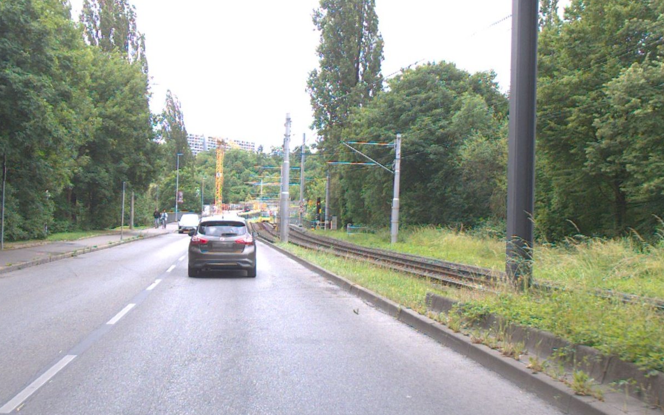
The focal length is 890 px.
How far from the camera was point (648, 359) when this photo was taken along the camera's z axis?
7.38 meters

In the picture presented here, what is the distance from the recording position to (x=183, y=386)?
8.24 m

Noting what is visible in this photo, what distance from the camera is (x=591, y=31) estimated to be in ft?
137

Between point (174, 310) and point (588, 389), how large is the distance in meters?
8.97

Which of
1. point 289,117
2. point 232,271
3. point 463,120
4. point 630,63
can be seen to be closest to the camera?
point 232,271

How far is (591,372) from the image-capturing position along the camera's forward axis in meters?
7.77

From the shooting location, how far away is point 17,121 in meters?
29.8

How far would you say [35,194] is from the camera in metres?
36.4

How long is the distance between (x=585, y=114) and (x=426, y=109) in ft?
80.0

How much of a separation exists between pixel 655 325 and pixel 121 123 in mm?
49058

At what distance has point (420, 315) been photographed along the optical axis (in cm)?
1333

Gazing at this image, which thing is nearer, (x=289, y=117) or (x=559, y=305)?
(x=559, y=305)

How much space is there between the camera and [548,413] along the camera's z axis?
742cm

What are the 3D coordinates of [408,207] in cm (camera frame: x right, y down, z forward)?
(622, 4, 7361)

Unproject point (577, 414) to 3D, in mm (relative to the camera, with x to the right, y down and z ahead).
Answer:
(1987, 1604, 7393)

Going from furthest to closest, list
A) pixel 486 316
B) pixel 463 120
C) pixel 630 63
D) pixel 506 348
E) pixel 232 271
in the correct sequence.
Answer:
pixel 463 120 → pixel 630 63 → pixel 232 271 → pixel 486 316 → pixel 506 348

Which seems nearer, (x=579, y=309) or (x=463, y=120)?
(x=579, y=309)

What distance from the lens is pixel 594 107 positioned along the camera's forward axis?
38.6 metres

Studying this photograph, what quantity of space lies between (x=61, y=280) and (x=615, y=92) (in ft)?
79.8

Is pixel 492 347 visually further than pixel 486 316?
No

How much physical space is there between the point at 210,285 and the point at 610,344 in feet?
44.7

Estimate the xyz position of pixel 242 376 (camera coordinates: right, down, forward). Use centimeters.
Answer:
(-91, 163, 895)

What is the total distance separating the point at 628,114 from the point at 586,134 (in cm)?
207
